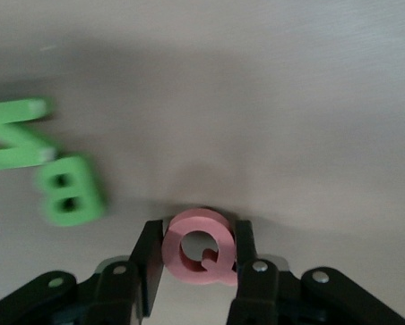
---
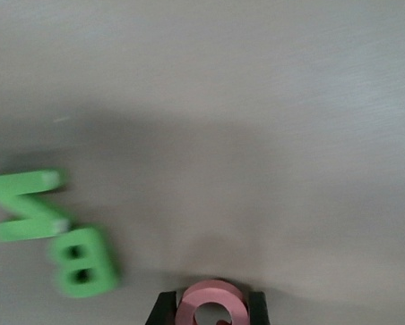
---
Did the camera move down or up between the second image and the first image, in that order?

down

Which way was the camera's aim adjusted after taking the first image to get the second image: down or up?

up

